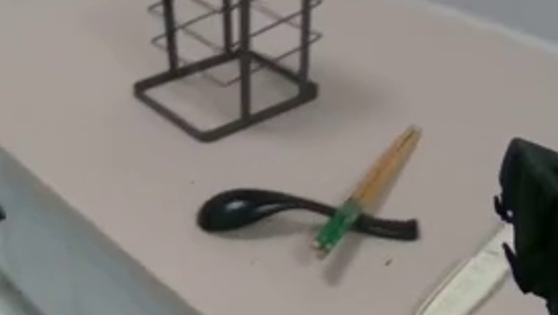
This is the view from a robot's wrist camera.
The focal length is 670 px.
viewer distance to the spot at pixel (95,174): 53.3 centimetres
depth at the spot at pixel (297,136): 60.9 centimetres
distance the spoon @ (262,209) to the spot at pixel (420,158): 18.2 centimetres
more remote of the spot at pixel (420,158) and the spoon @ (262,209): the spot at pixel (420,158)
